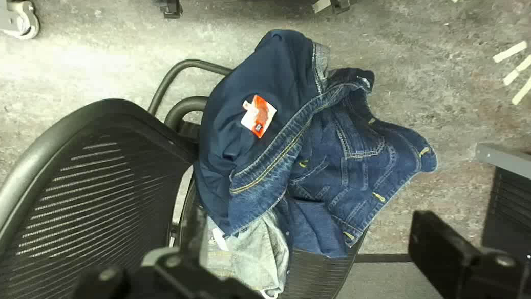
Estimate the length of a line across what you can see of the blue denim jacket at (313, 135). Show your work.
True size: about 36.0 cm
Edges: (219, 227), (373, 79)
Size in pixels = sqrt((373 - 219)^2 + (227 - 79)^2) = 214 px
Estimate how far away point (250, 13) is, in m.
1.175
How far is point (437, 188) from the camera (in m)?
1.237
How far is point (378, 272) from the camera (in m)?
1.377
